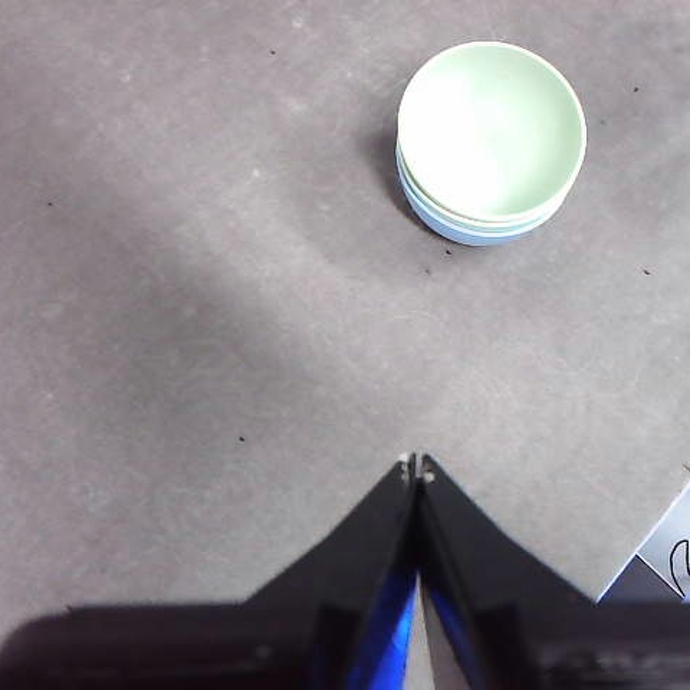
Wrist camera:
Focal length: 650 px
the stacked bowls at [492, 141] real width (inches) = 5.5
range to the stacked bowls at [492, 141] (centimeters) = 53.4
